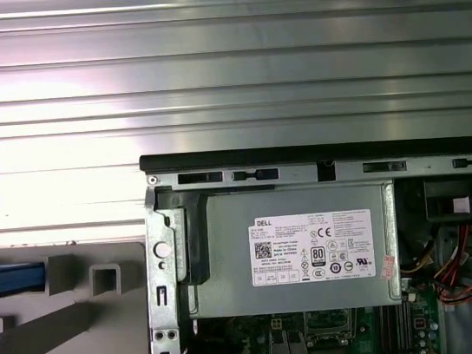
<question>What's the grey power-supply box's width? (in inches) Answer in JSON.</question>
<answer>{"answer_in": 3.0}</answer>
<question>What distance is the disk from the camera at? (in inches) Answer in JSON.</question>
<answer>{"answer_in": 11.4}</answer>
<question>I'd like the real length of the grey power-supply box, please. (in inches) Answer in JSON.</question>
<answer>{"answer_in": 4.6}</answer>
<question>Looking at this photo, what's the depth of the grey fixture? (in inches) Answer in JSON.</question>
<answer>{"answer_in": 14.3}</answer>
